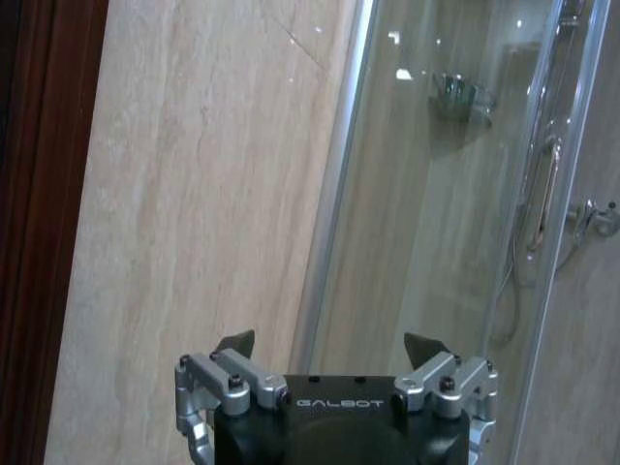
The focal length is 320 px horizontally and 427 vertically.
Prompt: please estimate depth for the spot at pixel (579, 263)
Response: About 1068mm.

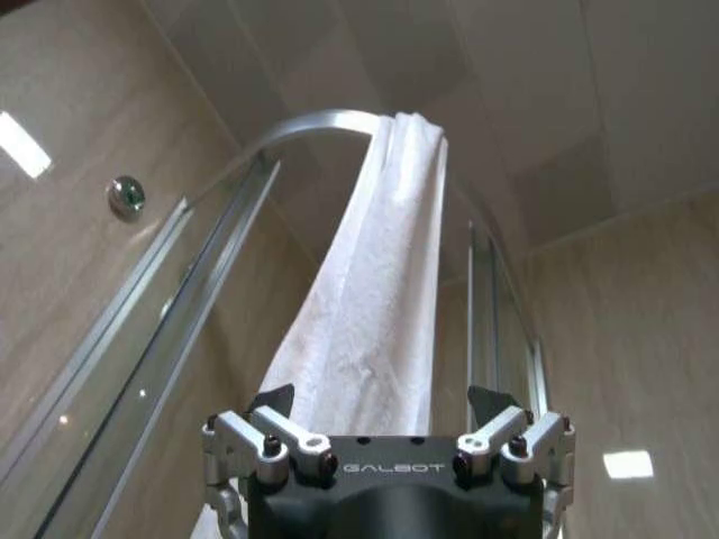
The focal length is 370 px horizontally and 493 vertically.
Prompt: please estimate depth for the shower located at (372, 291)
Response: About 487mm.

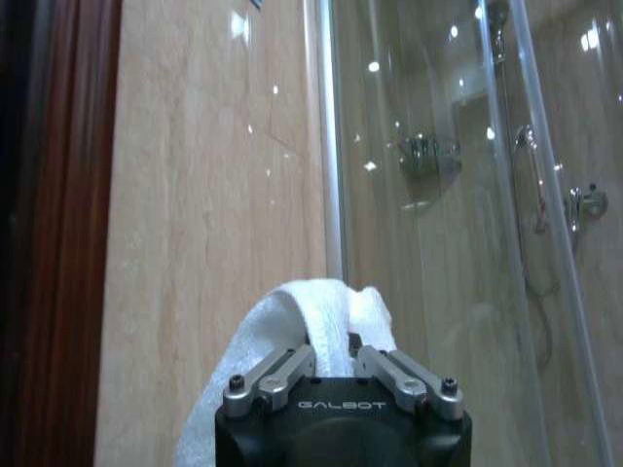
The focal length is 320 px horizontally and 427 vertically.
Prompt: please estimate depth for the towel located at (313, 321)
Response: About 167mm.

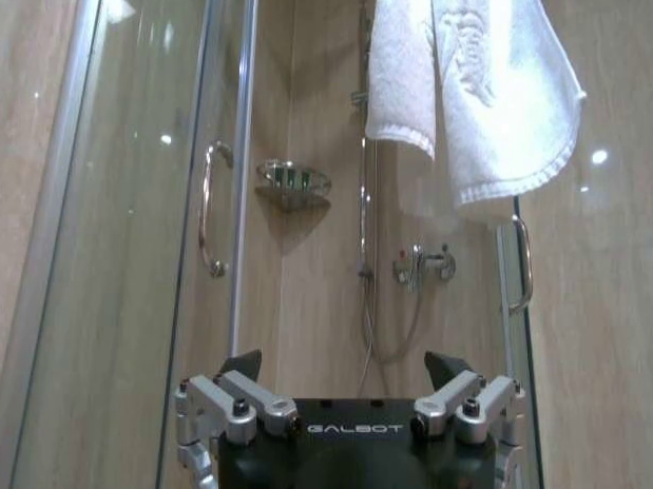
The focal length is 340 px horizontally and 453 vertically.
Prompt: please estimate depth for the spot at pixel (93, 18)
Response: About 735mm.

